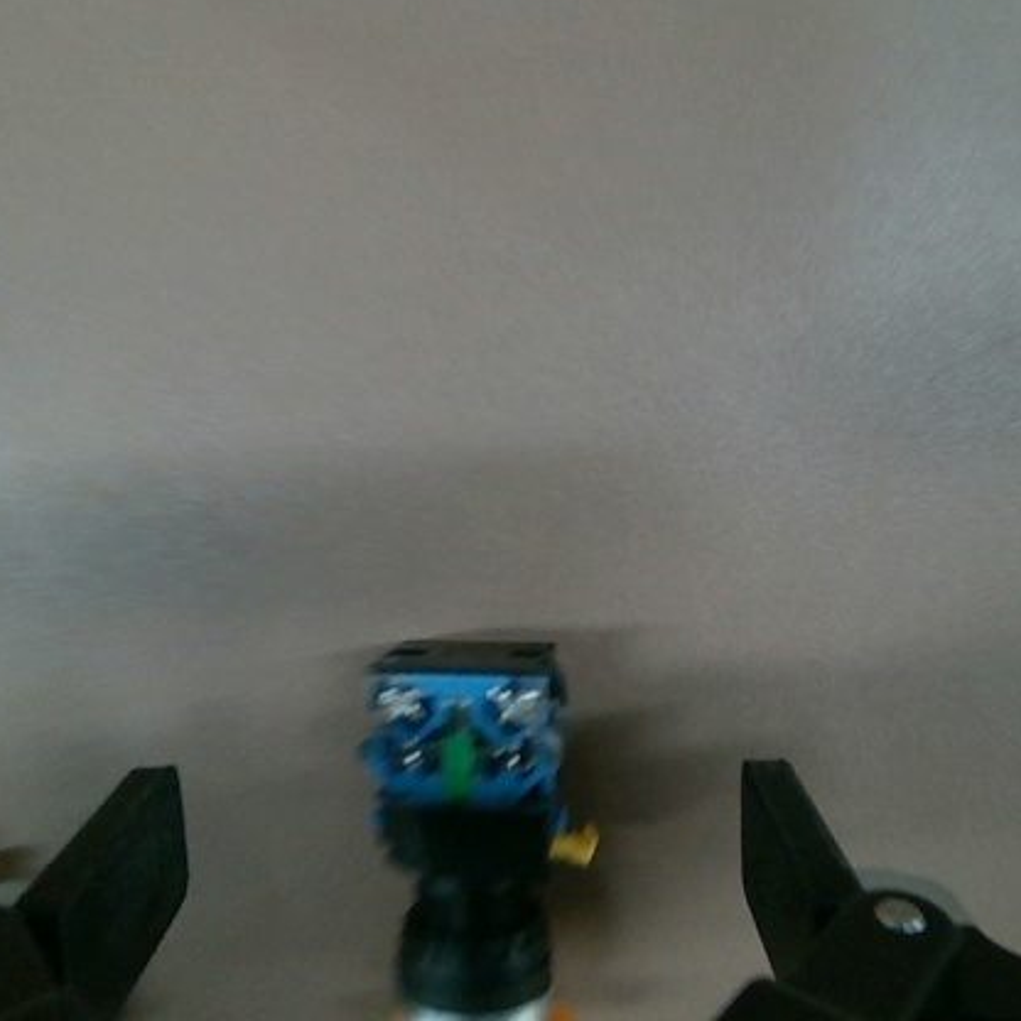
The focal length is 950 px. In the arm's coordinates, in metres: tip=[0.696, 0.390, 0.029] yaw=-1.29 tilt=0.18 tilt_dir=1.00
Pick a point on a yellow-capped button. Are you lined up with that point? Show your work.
Yellow-capped button: pixel (467, 789)
Spot straight below the gripper: (472, 764)
Error right in the picture: about 0.000 m
Error up in the picture: about -0.005 m
Picture right, in the arm's axes = (cos(yaw), sin(yaw)) = (cos(-1.29), sin(-1.29)) = (0.277, -0.961)
Picture up, in the arm's axes = (-sin(yaw), cos(yaw)) = (0.961, 0.277)
Move = error right * picture right + error up * picture up = 0.000 * (0.277, -0.961) + (-0.005) * (0.961, 0.277) = (-0.005, -0.001) m
Goal = tip + move = (0.696, 0.390) + (-0.005, -0.001) = (0.691, 0.389) m
Distance to move = sqrt((-0.005)^2 + (-0.001)^2) = 0.005 m
Lined up (within 0.02 m)? 0.005 < 0.02, so yes
